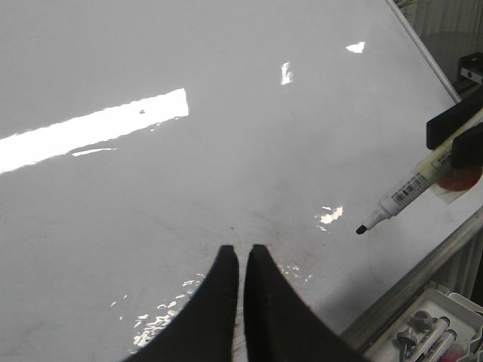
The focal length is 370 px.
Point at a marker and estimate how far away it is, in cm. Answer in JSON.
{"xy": [435, 166], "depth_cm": 23.6}
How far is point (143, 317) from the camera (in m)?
0.256
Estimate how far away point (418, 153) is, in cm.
47.1
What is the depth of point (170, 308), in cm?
26.6
